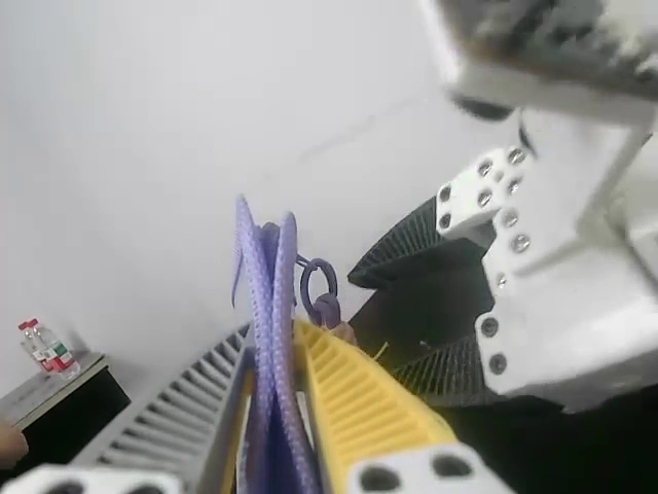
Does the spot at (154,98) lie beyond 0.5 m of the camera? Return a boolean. true
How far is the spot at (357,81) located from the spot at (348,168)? 0.162 m
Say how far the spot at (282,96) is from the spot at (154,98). 0.287 m
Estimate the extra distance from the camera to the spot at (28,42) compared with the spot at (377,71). 0.175 m
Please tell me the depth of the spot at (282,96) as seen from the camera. 0.910 m
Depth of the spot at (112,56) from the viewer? 0.976 m
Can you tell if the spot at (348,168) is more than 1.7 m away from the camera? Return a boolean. false
